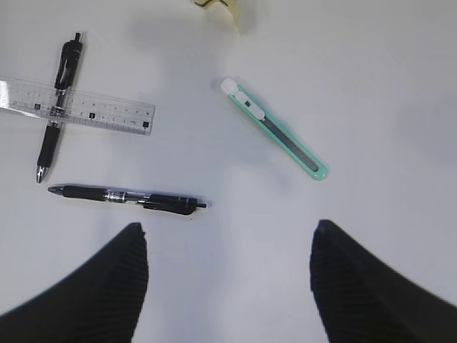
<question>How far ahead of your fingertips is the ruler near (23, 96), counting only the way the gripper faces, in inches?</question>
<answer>9.5 in</answer>
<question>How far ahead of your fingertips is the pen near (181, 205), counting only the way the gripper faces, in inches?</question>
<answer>6.8 in</answer>
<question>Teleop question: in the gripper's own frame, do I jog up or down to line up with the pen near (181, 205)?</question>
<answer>down</answer>
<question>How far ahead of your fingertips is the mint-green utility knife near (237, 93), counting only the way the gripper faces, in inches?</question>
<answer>8.5 in</answer>
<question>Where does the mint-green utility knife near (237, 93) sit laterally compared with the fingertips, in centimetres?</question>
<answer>right 1.4 cm</answer>
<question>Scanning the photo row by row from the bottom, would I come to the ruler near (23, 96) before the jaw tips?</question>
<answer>no</answer>
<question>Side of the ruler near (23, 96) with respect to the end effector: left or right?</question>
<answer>left</answer>
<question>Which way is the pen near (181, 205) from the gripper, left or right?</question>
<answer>left</answer>
